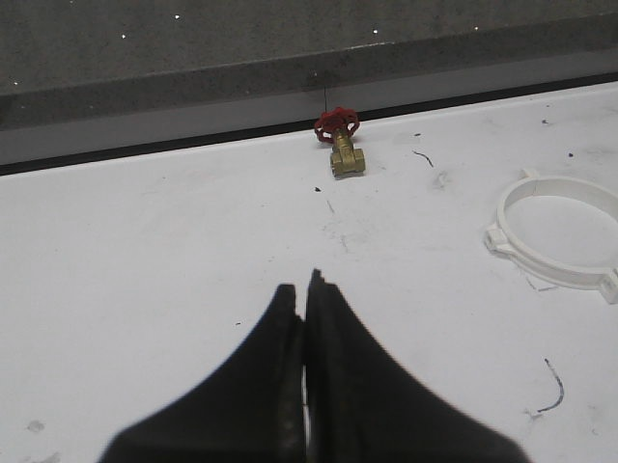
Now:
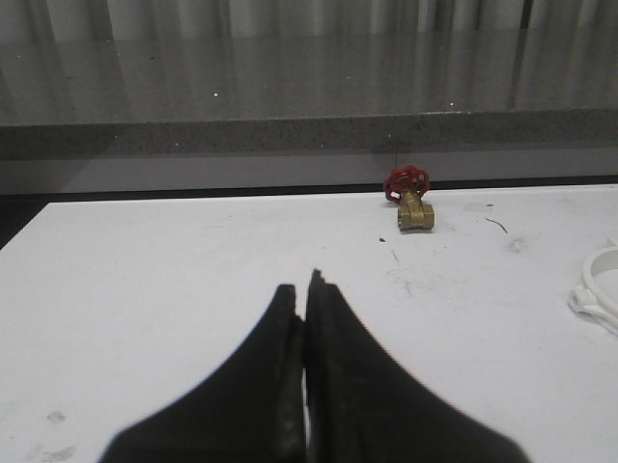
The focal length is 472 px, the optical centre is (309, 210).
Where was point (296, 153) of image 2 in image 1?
[222, 101]
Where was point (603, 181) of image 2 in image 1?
[522, 94]
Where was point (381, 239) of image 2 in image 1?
[317, 189]
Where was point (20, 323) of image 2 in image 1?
out of view
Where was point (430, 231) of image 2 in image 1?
[362, 173]
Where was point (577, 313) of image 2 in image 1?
[491, 250]
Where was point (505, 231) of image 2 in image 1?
[431, 165]
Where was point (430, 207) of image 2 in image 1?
[360, 152]
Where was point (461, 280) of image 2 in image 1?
[391, 227]
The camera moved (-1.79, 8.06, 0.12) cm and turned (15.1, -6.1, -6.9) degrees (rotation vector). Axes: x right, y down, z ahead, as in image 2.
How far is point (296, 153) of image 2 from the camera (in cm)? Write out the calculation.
In image 1: (222, 101)
Lens distortion: small
With the camera's turn undone = (222, 101) rotated by (-15.1, 6.1, 6.9) degrees = (281, 221)
Shift in y = 221 - 153 = 68 px
Pixels from centre = 221 - 210 = 11 px
Depth = (focal length · move down - pixels from centre · move ahead) / shift = (472 · 8.06 - 11 · 0.12) / 68 = (3804.32 - 1.32) / 68 = 3803 / 68 = 55.9 cm
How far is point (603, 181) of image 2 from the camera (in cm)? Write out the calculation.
In image 1: (522, 94)
Lens distortion: small
With the camera's turn undone = (522, 94) rotated by (-15.1, 6.1, 6.9) degrees = (586, 248)
Shift in y = 248 - 181 = 67 px
Pixels from centre = 248 - 210 = 38 px
Depth = (focal length · move down - pixels from centre · move ahead) / shift = (472 · 8.06 - 38 · 0.12) / 67 = (3804.32 - 4.56) / 67 = 3799.76 / 67 = 56.7 cm
